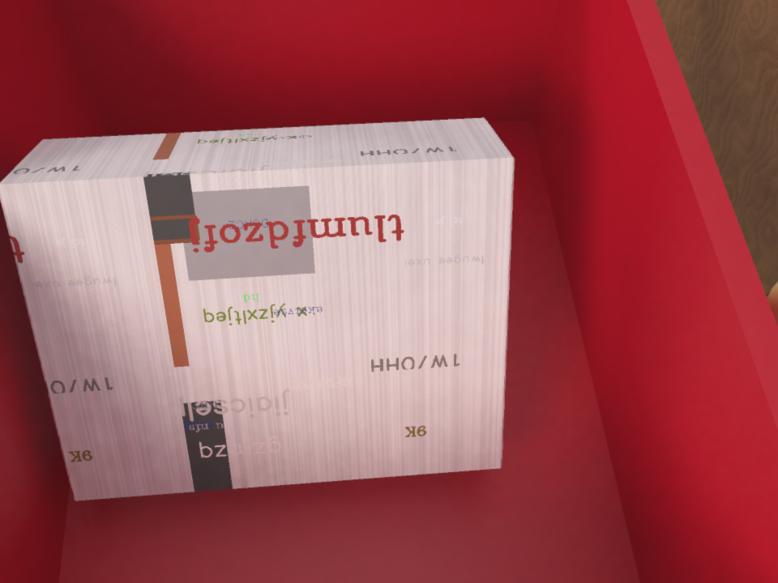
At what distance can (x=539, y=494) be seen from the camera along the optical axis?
0.427 metres

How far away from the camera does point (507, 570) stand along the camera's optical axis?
407mm

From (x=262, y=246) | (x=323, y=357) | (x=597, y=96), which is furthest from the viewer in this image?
(x=597, y=96)

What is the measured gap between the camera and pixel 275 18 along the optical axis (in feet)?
1.550

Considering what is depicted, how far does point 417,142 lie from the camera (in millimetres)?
355

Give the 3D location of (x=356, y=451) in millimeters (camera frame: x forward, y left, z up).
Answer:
(389, 15, -74)

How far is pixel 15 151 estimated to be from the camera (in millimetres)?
378

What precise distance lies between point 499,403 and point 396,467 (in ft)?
0.188

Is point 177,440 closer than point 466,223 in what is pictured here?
No

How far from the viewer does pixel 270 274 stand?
0.346 meters

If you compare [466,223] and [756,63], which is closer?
[466,223]

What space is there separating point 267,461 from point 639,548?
18.1 centimetres

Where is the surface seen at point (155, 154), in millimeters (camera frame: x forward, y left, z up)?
(350, 97, 57)

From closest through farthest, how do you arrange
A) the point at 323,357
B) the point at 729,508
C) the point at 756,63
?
the point at 729,508 → the point at 323,357 → the point at 756,63

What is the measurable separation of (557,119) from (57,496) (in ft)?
1.111

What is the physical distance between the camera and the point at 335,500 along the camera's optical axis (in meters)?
0.423

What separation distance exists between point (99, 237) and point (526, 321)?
0.804 feet

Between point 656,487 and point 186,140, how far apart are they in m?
0.257

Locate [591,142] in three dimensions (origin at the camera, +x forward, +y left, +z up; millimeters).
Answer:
(438, -105, 77)

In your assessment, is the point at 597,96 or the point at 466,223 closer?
the point at 466,223

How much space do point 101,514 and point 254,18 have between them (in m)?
0.276

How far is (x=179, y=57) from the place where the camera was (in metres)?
0.490

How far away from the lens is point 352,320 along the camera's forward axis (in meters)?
0.359
